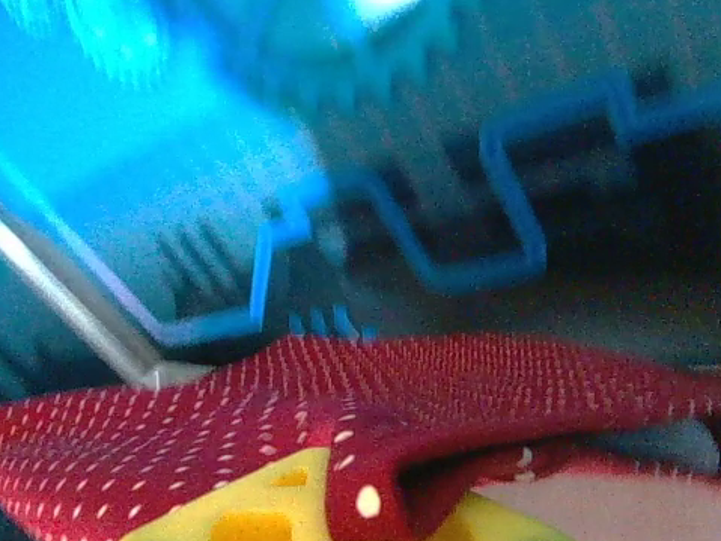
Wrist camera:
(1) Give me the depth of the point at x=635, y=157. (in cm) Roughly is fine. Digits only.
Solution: 44
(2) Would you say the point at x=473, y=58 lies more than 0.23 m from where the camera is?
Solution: yes
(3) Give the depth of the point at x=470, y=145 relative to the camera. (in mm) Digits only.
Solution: 486
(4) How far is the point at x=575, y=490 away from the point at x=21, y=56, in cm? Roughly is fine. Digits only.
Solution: 69
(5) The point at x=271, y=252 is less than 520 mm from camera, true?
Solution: no
